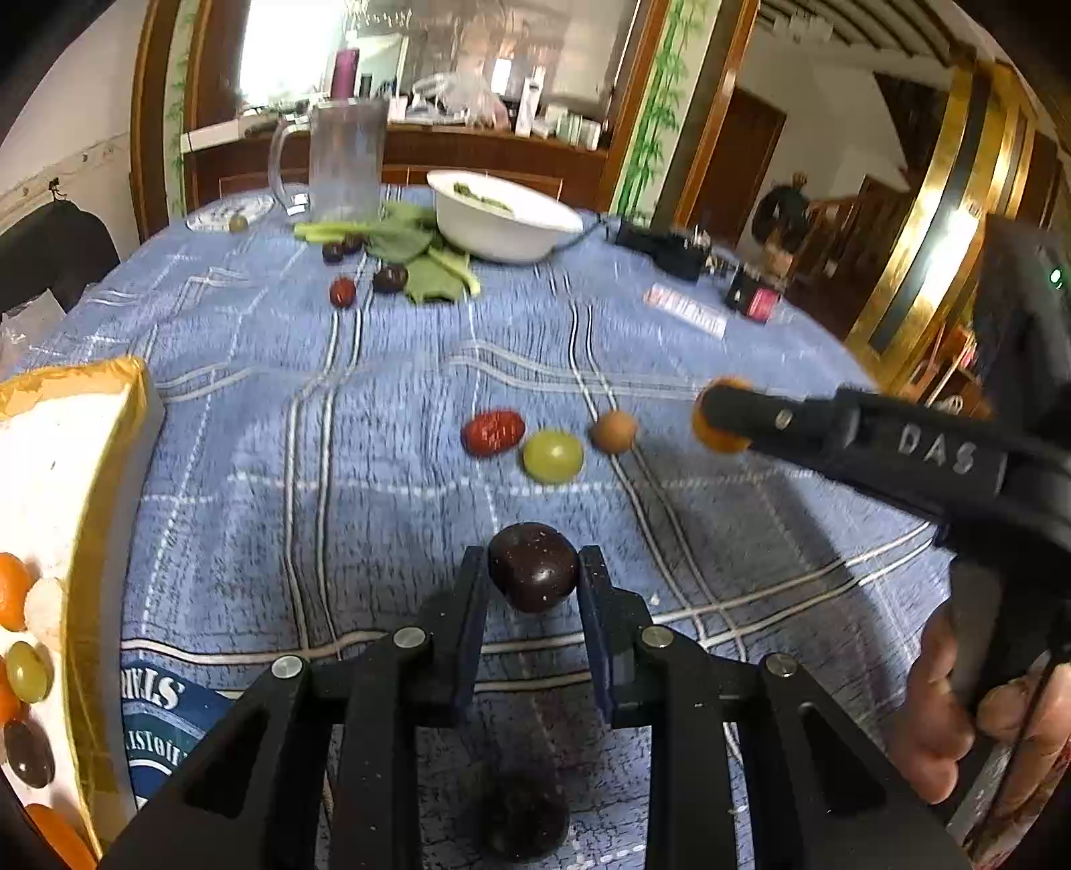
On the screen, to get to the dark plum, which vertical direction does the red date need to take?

Down.

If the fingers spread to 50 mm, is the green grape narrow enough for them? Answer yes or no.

Yes.

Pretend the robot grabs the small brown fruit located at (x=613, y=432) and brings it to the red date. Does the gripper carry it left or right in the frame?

Left.

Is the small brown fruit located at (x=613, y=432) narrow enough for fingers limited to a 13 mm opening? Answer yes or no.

No.

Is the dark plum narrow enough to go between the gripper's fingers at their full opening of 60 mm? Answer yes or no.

Yes.

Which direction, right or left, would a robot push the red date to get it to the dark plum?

Right.

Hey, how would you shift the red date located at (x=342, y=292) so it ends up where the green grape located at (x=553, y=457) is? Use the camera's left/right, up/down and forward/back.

139 mm right / 111 mm down / 70 mm back.

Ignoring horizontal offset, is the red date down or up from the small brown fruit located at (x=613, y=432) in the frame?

Up.

